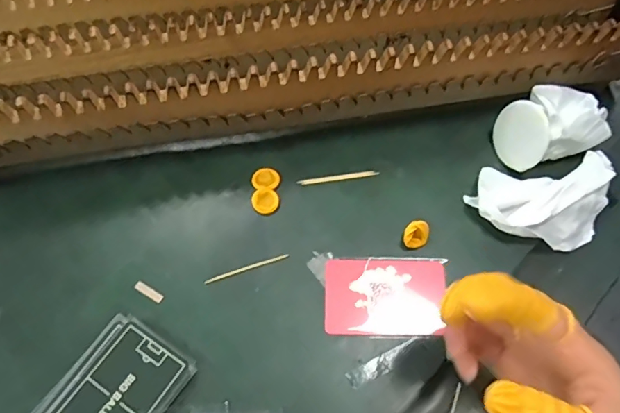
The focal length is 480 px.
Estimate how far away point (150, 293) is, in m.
0.335
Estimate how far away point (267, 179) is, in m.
0.374
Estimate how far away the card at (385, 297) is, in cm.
33.7
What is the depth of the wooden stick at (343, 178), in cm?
38.0
